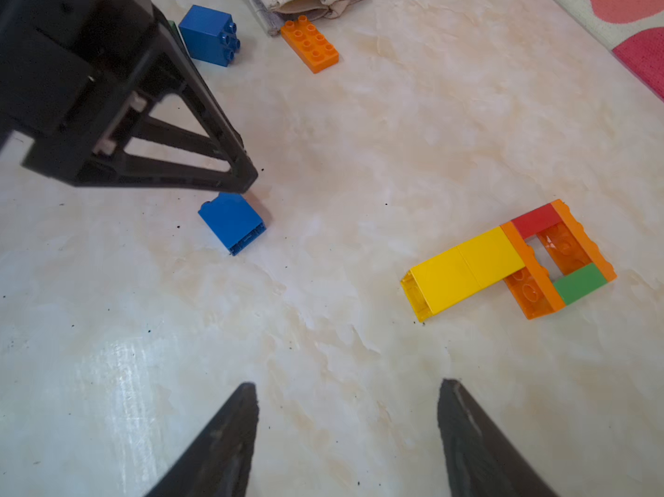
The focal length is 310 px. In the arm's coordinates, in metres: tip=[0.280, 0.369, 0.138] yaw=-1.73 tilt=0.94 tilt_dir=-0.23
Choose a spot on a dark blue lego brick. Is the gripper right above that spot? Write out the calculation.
Dark blue lego brick: pixel (236, 223)
Spot straight below the gripper: (328, 398)
Gap right in the picture ≈ -0.074 m
Gap up in the picture ≈ 0.108 m
Picture right, in the arm's axes = (cos(yaw), sin(yaw)) = (cos(-1.73), sin(-1.73)) = (-0.159, -0.987)
Picture up, in the arm's axes = (-sin(yaw), cos(yaw)) = (0.987, -0.159)
Move = gap right × picture right + gap up × picture up = -0.074 × (-0.159, -0.987) + 0.108 × (0.987, -0.159) = (0.118, 0.056) m
New position = tip + move = (0.280, 0.369) + (0.118, 0.056) = (0.398, 0.425) m
Length of the move = √(0.118² + 0.056²) = 0.131 m
Lined up (within 0.02 m)? 0.131 ≥ 0.02, so no
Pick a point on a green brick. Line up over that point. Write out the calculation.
Green brick: pixel (575, 285)
Spot straight below the gripper: (328, 398)
Gap right in the picture ≈ 0.168 m
Gap up in the picture ≈ 0.066 m
Picture right, in the arm's axes = (cos(yaw), sin(yaw)) = (cos(-1.73), sin(-1.73)) = (-0.159, -0.987)
Picture up, in the arm's axes = (-sin(yaw), cos(yaw)) = (0.987, -0.159)
Move = gap right × picture right + gap up × picture up = 0.168 × (-0.159, -0.987) + 0.066 × (0.987, -0.159) = (0.038, -0.176) m
New position = tip + move = (0.280, 0.369) + (0.038, -0.176) = (0.318, 0.193) m
Length of the move = √(0.038² + (-0.176)²) = 0.180 m
Lined up before moving (within 0.02 m)? 0.180 ≥ 0.02, so no
